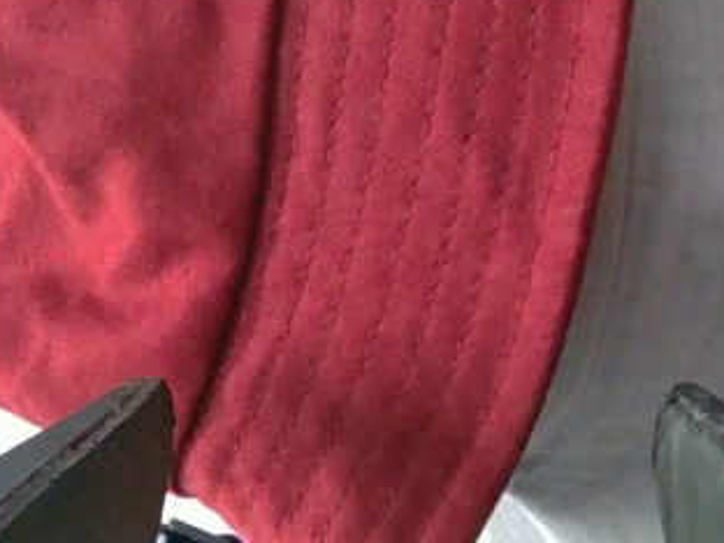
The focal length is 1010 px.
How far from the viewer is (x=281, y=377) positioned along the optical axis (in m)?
0.17

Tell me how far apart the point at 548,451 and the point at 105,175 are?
9.1cm

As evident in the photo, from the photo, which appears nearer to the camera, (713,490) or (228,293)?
(713,490)

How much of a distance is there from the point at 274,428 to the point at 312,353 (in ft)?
0.05

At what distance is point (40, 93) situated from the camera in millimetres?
174

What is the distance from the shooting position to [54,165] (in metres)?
0.17

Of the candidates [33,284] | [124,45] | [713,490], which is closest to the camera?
[713,490]

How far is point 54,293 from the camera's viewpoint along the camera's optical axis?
18.7 cm

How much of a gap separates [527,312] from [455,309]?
12 mm

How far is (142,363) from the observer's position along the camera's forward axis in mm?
177

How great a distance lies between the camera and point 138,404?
0.13m

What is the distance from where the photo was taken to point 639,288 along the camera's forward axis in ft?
0.53

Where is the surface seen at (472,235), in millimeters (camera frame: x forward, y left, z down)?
(155, -17, -6)

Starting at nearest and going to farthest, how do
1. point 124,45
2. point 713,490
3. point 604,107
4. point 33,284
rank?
point 713,490 < point 604,107 < point 124,45 < point 33,284

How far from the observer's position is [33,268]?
0.619ft

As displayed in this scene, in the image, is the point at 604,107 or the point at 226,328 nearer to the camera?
the point at 604,107

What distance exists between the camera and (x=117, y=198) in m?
0.17

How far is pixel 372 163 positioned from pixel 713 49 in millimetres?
59

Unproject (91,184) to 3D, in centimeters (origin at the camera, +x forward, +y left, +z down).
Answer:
(17.3, 4.5, -1.5)

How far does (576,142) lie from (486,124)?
1.5 cm

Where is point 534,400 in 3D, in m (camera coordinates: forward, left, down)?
(0.151, -0.027, 0.020)

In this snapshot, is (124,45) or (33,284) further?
(33,284)
